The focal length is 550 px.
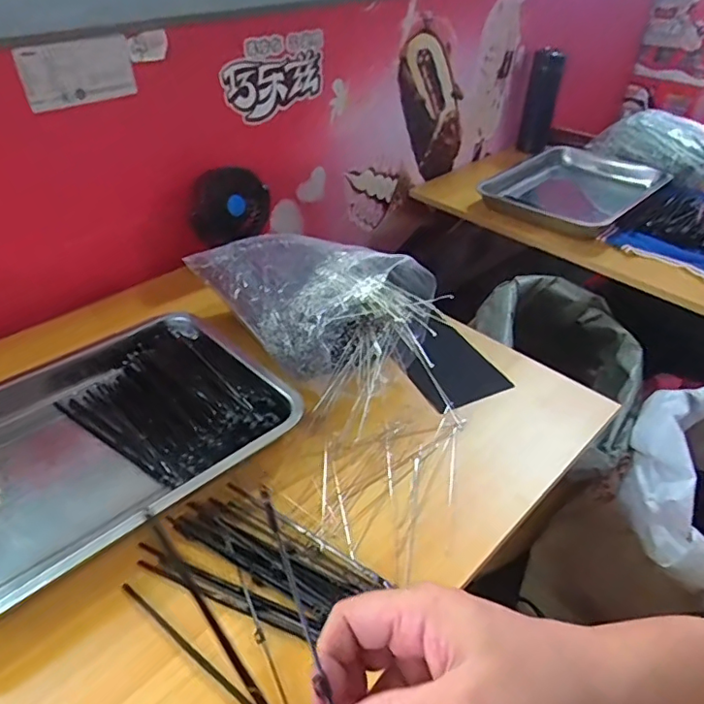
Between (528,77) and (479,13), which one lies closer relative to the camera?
(479,13)

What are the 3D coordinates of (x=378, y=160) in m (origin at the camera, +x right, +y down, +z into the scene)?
(0.051, -0.365, 1.047)

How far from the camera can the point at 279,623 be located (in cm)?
40.9

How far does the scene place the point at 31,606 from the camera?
422 millimetres

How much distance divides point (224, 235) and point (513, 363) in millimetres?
429

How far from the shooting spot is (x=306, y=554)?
452mm

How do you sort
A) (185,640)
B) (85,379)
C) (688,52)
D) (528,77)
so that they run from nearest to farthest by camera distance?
(185,640) < (85,379) < (528,77) < (688,52)

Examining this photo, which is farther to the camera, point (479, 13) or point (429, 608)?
point (479, 13)

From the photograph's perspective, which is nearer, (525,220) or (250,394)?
(250,394)

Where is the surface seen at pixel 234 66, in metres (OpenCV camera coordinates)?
(-0.160, -0.389, 0.748)

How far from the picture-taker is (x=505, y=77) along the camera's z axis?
1190 mm

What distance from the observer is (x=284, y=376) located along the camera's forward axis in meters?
0.590

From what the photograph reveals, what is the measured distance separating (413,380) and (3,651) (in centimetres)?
42.8

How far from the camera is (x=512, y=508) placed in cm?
64.1

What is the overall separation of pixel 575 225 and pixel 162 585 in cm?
82.4

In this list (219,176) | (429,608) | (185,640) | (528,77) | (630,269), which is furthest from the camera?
(528,77)

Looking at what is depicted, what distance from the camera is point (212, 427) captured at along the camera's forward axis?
52.0 cm

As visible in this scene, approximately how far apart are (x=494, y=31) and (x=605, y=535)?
3.089 feet

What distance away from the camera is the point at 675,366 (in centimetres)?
114.2

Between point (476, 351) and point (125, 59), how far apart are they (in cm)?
54.0

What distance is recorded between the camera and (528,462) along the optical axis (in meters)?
0.625

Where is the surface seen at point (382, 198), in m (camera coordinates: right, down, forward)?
(0.061, -0.306, 1.095)

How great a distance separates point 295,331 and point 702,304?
24.67 inches
